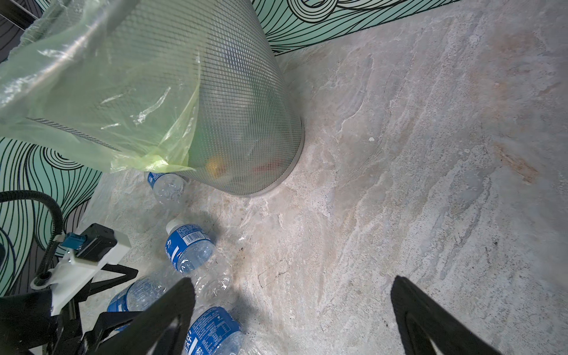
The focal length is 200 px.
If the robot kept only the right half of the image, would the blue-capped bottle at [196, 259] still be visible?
no
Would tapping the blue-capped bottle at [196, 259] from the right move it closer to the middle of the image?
no
